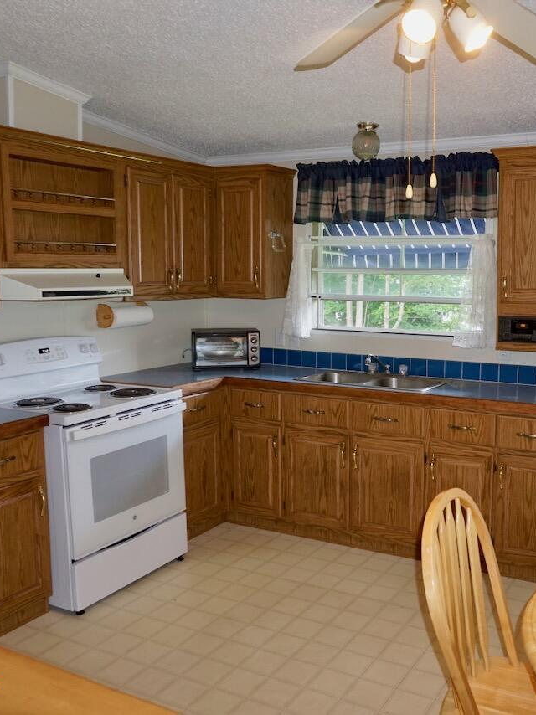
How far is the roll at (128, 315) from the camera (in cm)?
428.2
